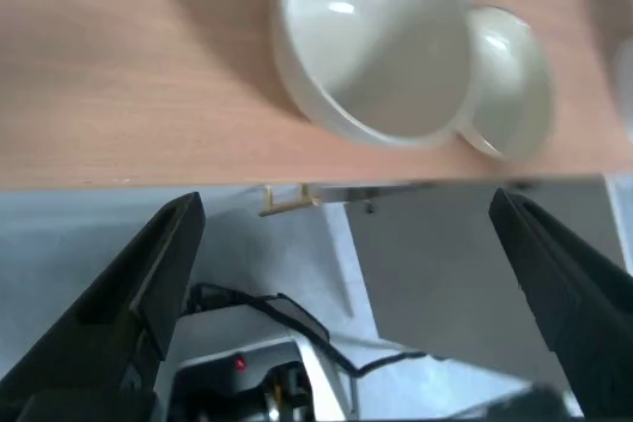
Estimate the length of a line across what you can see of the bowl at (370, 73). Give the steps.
Physical size ≈ 12.6 cm
Edges: (279, 73), (472, 73)
Size in the image = 472 - 279 = 193 px
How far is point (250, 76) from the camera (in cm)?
24.0
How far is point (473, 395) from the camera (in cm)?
143.7
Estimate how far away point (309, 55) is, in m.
0.264
